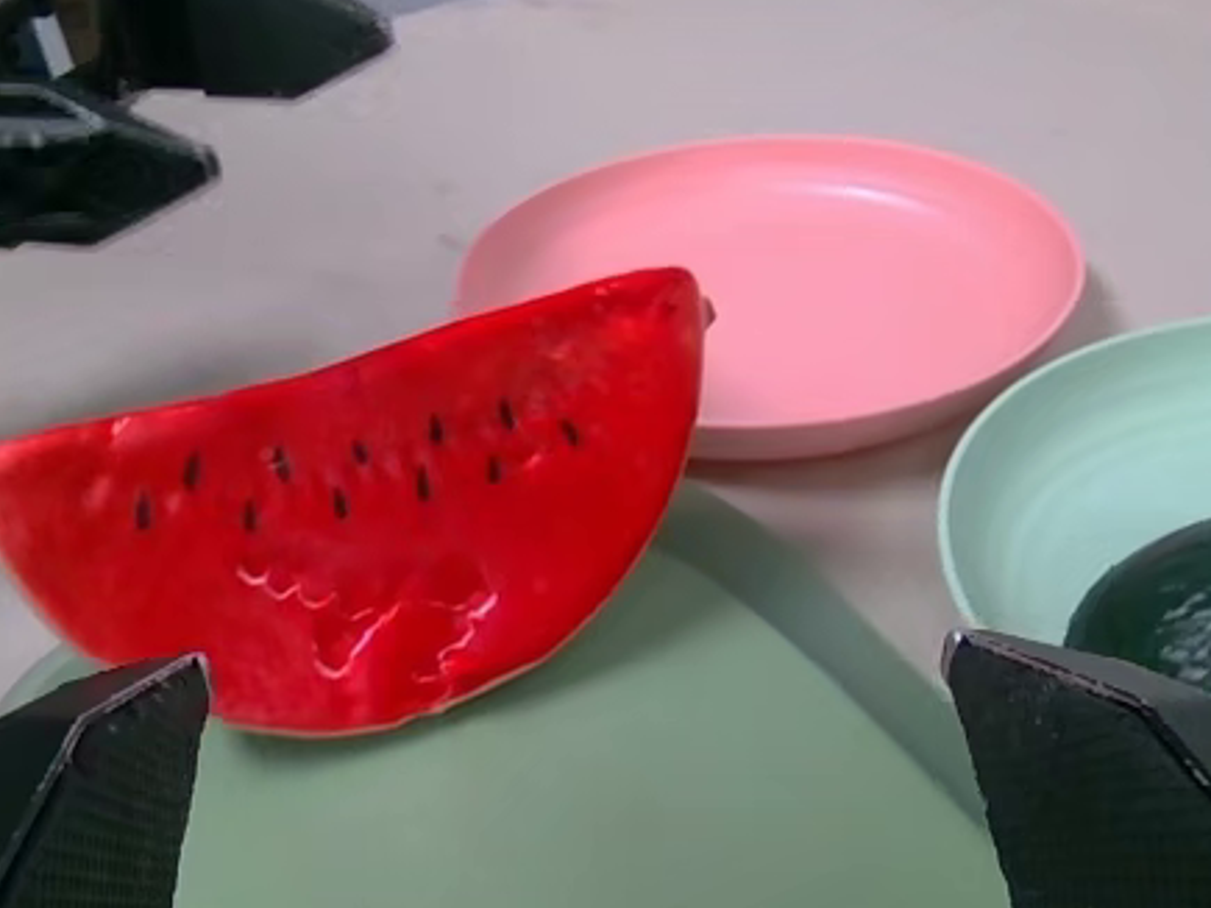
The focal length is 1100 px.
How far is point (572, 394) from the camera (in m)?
0.24
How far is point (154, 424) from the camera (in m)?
0.22
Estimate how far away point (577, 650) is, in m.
0.27
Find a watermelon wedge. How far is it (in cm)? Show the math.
Pixel: (374, 530)
Opposite edges: (49, 619), (682, 456)
Apparent size = sqrt((682 - 49)^2 + (619 - 456)^2) = 654 px
Real size: about 14.1 cm
Distance from the camera = focal length * real size / apparent size = 1100 * 14.1 / 654 = 23.7 cm
